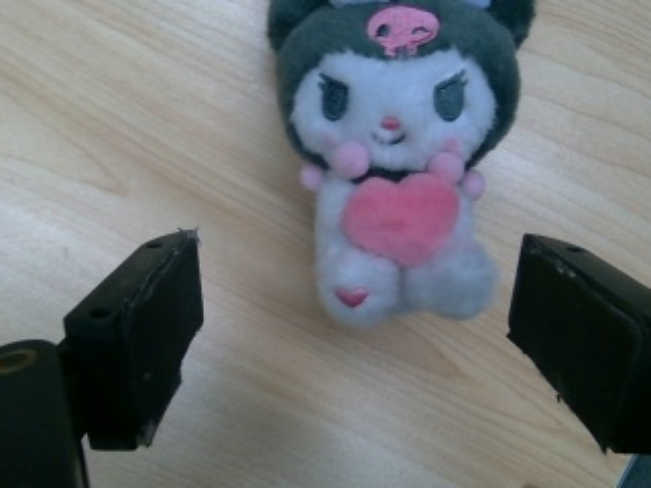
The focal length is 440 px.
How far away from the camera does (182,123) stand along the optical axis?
0.157 metres

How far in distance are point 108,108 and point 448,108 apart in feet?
0.379

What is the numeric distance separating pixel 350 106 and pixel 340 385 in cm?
10.3

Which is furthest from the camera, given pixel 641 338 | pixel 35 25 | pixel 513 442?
pixel 513 442

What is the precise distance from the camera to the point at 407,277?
118 mm

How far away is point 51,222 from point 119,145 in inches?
1.41

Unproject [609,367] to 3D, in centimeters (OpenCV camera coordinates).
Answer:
(4.5, 1.9, 7.0)

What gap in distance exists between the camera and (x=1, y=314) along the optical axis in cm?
15.3

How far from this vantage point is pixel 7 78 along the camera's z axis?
15.0cm

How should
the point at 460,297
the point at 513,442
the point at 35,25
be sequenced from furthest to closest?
the point at 513,442
the point at 35,25
the point at 460,297

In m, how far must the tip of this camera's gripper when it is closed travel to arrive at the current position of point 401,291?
0.017

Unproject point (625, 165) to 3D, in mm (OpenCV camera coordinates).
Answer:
(121, -32, 179)

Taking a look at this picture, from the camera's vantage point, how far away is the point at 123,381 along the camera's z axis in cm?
6.6

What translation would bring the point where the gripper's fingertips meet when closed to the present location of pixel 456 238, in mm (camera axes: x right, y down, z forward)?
(27, -8, 3)

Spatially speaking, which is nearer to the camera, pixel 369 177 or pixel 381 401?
pixel 369 177

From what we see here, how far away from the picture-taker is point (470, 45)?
11.7cm

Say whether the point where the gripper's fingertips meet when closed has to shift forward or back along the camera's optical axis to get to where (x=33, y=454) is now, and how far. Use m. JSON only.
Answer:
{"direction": "back", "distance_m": 0.065}

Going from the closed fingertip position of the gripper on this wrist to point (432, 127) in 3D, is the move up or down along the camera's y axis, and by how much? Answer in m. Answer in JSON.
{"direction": "up", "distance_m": 0.038}

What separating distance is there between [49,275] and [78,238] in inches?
0.64

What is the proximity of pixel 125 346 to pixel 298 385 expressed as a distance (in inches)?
4.34

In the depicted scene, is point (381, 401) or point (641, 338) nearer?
point (641, 338)

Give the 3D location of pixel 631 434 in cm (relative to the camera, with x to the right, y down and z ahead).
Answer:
(4.7, 2.9, 6.8)

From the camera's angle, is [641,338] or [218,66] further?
[218,66]

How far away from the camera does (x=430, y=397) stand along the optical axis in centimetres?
17.3

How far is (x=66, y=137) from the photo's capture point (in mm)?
153

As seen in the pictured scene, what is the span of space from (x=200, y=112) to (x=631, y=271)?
18.1 centimetres

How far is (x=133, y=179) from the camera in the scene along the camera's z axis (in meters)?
0.156
